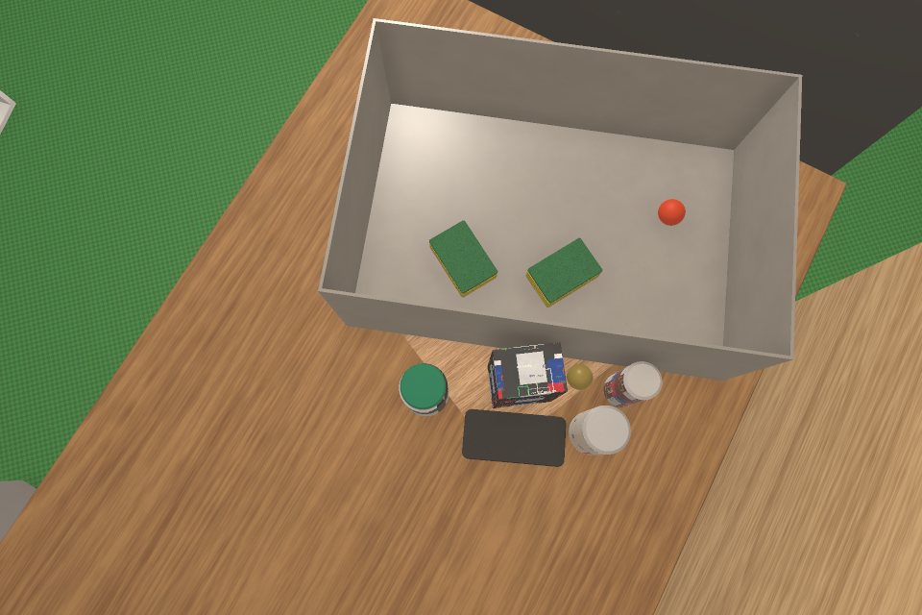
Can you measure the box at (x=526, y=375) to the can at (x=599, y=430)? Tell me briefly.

roughly 12.9 cm

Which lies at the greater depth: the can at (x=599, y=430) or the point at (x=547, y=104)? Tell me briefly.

The point at (x=547, y=104) is farther.

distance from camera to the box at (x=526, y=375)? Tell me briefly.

That's 86.3 cm.

